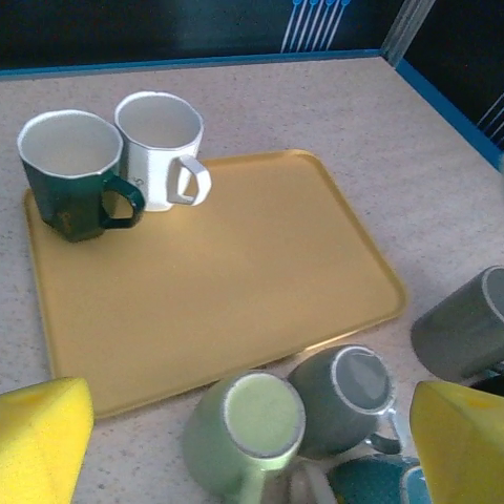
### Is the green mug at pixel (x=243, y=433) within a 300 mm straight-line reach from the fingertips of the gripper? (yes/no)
yes

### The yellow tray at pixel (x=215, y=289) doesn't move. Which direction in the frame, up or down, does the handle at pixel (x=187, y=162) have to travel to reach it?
down

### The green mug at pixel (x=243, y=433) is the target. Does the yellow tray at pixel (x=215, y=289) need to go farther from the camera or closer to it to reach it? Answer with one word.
closer

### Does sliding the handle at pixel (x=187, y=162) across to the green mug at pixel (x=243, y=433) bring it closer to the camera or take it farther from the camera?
closer

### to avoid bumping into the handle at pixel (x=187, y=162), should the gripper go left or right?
right

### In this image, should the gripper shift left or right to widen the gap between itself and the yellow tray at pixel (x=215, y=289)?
right

